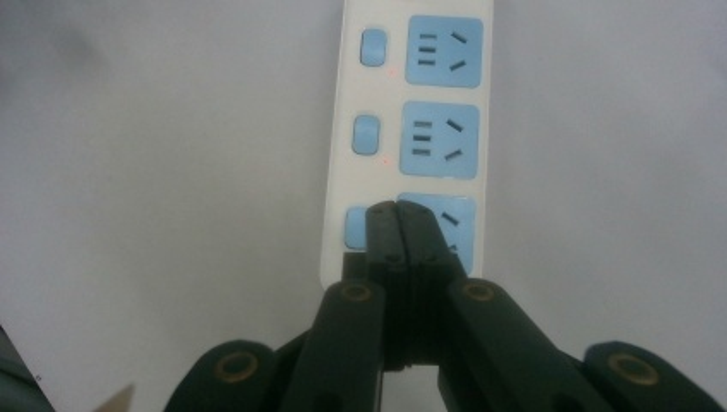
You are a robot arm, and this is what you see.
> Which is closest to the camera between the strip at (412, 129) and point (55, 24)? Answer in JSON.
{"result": "strip at (412, 129)"}
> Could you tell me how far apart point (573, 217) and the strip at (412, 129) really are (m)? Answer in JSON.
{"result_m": 0.098}
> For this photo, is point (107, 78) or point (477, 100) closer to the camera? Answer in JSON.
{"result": "point (477, 100)"}
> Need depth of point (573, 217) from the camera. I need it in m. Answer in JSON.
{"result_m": 0.191}
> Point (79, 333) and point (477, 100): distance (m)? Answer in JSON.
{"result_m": 0.230}
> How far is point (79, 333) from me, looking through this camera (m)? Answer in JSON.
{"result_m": 0.191}
